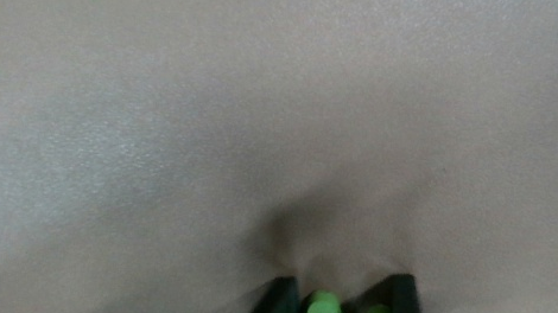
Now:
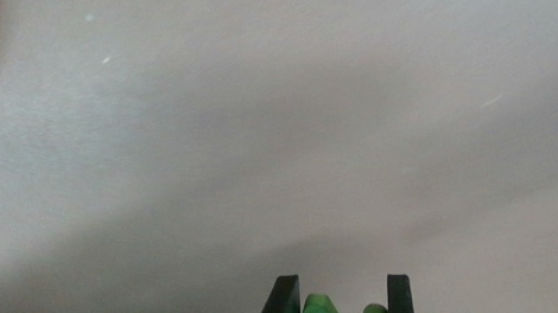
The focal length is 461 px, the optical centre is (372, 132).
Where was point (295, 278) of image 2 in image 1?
on the gripper
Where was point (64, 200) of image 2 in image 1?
[63, 231]
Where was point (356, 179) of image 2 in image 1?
[507, 134]
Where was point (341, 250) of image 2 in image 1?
[492, 250]
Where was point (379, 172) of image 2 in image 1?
[541, 117]
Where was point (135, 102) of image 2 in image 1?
[151, 59]
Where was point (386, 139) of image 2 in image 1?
[547, 62]
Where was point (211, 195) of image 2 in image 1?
[285, 190]
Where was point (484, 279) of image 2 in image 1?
out of view
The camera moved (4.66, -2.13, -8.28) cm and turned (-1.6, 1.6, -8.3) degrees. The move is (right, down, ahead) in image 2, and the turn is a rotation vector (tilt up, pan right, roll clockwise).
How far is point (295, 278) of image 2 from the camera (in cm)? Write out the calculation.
Match in image 1: it moves with the camera, so can't triangulate
Depth by eye ≈ 15.4 cm
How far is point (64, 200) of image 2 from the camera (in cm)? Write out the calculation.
Match in image 1: (63, 231)
Lens distortion: small
Corrected for the turn = (63, 231) rotated by (1.6, -1.6, 8.3) degrees = (35, 172)
Shift in x = 35 - 64 = -29 px
Pixels from centre = 35 - 372 = -337 px
Depth = (focal length · move right - pixels from centre · move ahead) / shift = (461 · 4.66 - (-337) · (-8.28)) / (-29) = (2148.26 - 2790.36) / (-29) = -642.1 / (-29) = 22.1 cm
